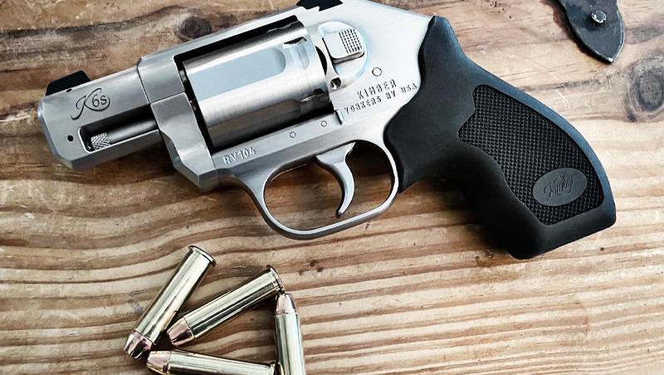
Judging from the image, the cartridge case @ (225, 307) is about 3.8 centimetres long.
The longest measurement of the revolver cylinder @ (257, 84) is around 3.7 centimetres.
